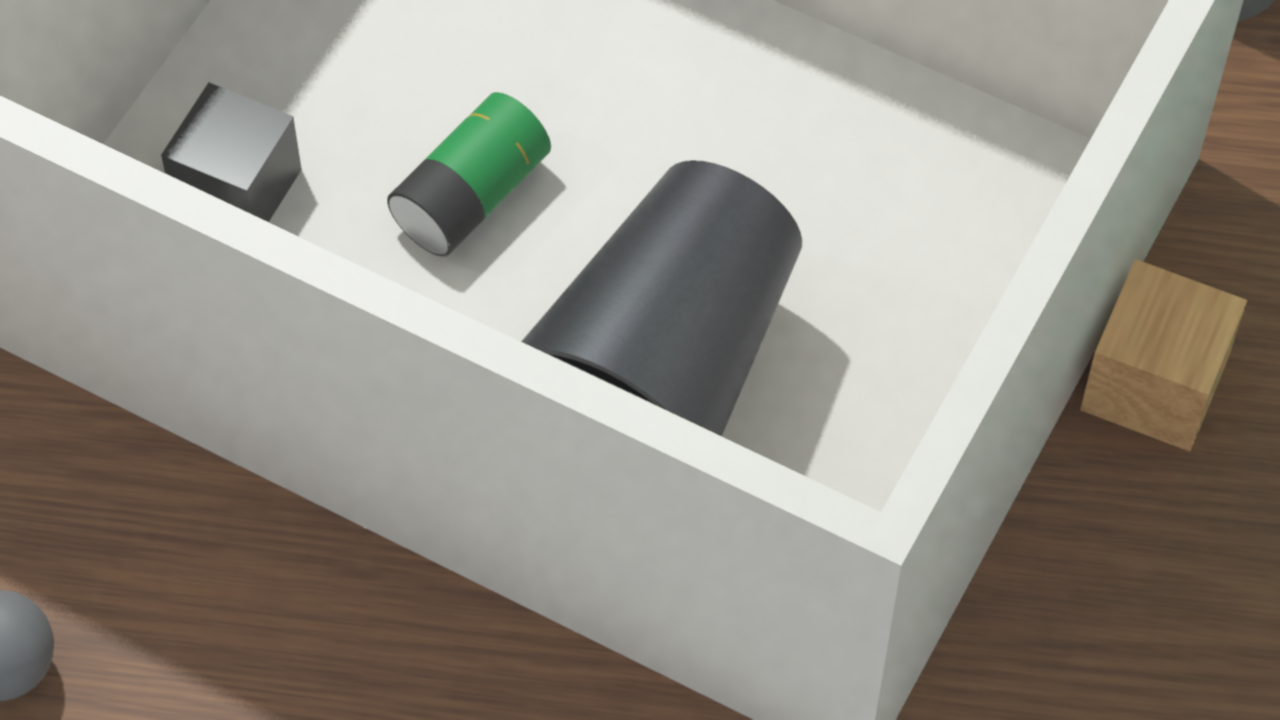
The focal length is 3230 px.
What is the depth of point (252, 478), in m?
1.216
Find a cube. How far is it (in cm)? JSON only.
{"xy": [1162, 354], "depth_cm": 119.4}
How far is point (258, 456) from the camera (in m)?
1.202
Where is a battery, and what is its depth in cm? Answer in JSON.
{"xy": [469, 174], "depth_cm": 124.3}
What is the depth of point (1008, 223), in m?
1.271
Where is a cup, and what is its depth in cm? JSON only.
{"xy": [679, 293], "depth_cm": 116.3}
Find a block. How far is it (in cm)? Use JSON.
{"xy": [235, 151], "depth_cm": 124.1}
